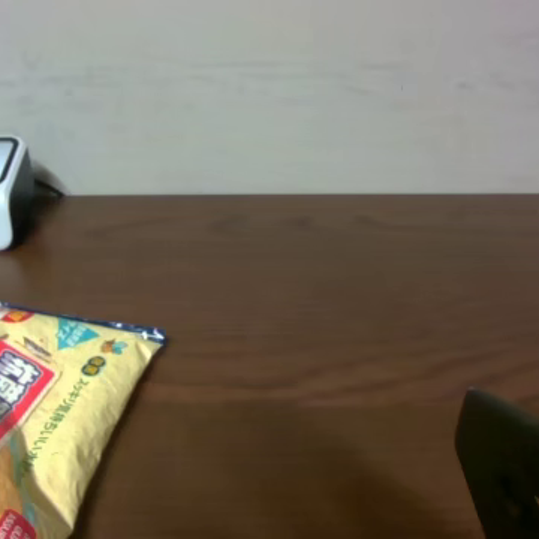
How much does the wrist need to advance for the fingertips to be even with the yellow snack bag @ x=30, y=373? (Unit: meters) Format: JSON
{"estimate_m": 0.166}

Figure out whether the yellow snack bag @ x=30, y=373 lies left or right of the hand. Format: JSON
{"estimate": "left"}

